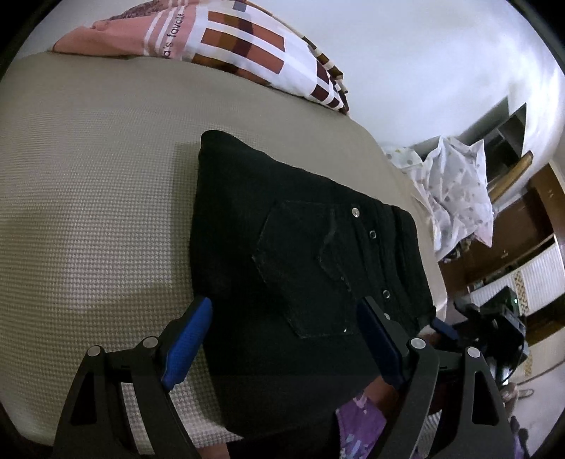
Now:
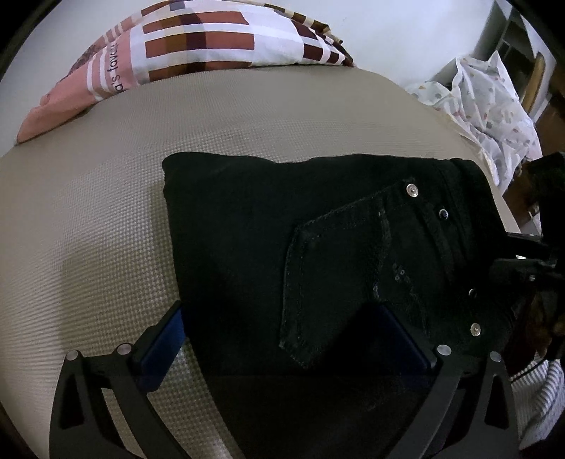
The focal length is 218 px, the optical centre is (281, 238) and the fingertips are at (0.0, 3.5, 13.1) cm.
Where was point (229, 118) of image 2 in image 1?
[243, 122]
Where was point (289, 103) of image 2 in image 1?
[287, 128]
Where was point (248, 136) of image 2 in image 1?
[254, 141]
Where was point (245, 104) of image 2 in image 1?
[256, 116]
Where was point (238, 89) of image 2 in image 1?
[254, 101]
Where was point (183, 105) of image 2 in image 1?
[212, 96]
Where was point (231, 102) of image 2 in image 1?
[247, 110]
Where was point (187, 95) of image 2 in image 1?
[217, 89]
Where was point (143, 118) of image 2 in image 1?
[179, 91]
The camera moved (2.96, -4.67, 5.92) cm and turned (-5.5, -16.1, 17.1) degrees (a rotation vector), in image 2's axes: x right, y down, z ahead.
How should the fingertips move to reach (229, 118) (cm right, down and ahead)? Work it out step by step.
Match in image 1: (243, 122)
Lens distortion: too large to triangulate
Depth ≈ 20.7 cm
Right of the camera ≈ -5.7 cm
Down from the camera ≈ -13.2 cm
From the fingertips = (right, down, depth) - fingertips = (-5.7, -13.2, 20.7) - (0.0, 3.5, 13.1) = (-5.7, -16.7, 7.6) cm
Would the fingertips close on that exact spot? no
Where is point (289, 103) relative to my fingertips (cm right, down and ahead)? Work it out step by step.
Match in image 1: (287, 128)
Lens distortion: too large to triangulate
Depth ≈ 24.2 cm
Right of the camera ≈ 0.9 cm
Down from the camera ≈ -17.5 cm
From the fingertips = (right, down, depth) - fingertips = (0.9, -17.5, 24.2) - (0.0, 3.5, 13.1) = (0.9, -21.0, 11.1) cm
Would the fingertips close on that exact spot? no
